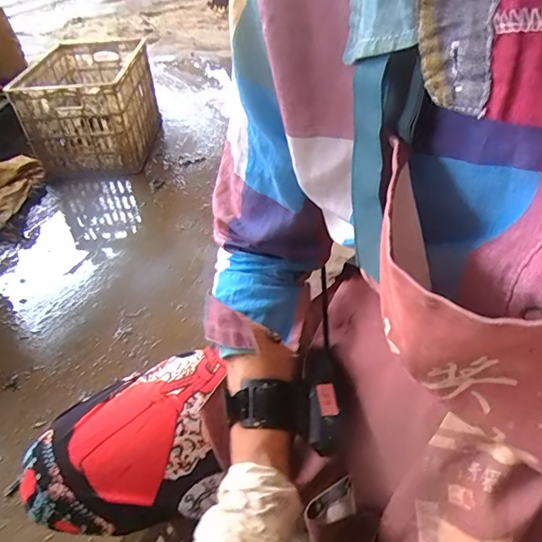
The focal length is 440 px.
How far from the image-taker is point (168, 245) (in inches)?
48.26

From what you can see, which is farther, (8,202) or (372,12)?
(8,202)

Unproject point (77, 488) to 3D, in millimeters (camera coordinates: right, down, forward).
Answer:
(-173, 195, 398)

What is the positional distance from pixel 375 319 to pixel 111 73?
1.615 metres

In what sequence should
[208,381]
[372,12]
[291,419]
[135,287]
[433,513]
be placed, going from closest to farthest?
1. [372,12]
2. [433,513]
3. [291,419]
4. [208,381]
5. [135,287]

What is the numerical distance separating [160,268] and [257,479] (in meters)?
0.909

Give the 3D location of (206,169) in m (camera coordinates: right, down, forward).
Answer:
(-0.224, -0.352, 1.514)

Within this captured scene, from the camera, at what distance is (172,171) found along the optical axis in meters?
1.523

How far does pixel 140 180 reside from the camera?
4.932 feet

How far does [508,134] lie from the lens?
172 mm

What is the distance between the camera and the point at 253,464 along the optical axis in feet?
1.001

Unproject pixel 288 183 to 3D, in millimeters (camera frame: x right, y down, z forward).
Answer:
(12, -58, 288)

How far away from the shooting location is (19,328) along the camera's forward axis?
1.022 meters

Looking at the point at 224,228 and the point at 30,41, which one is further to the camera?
the point at 30,41

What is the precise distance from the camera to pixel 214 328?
0.356m

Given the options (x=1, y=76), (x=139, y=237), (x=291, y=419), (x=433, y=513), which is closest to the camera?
(x=433, y=513)

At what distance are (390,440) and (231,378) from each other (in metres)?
0.126

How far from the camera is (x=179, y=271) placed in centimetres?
112.6

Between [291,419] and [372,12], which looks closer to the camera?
[372,12]

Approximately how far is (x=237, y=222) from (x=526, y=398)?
0.225m

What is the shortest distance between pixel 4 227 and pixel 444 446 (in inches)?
54.85

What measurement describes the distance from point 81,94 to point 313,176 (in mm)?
1274

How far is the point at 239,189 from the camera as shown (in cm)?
34.0
